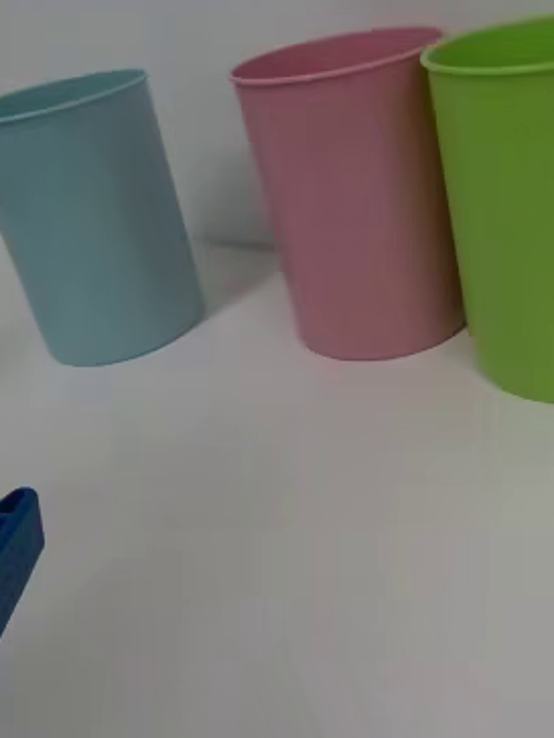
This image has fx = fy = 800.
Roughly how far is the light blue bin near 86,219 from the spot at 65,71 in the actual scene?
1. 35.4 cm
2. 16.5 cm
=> 1
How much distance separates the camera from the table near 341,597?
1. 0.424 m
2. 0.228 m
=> 1
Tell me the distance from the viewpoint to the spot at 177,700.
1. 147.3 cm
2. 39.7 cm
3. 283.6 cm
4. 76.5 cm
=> 2
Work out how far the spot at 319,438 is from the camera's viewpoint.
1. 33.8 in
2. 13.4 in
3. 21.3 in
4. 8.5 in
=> 3
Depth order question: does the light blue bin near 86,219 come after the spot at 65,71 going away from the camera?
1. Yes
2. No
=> 2
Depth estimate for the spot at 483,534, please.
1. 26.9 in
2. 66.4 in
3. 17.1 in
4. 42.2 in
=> 3
